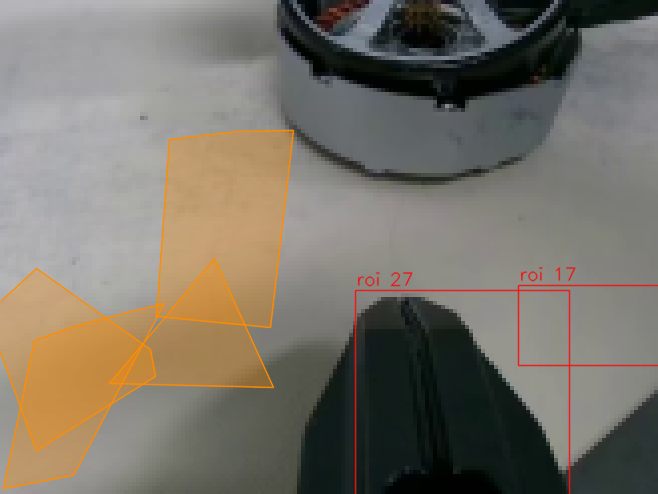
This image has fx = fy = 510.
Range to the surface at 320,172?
approximately 152 mm

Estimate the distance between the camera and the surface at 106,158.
approximately 156 mm

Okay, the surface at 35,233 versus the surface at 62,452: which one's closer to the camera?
the surface at 62,452

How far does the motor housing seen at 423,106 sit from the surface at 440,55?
approximately 13 mm

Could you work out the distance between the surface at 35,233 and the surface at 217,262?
approximately 50 mm

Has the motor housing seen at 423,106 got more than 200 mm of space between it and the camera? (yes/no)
no

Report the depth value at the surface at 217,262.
approximately 131 mm

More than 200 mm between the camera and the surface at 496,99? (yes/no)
no

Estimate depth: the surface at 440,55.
approximately 128 mm

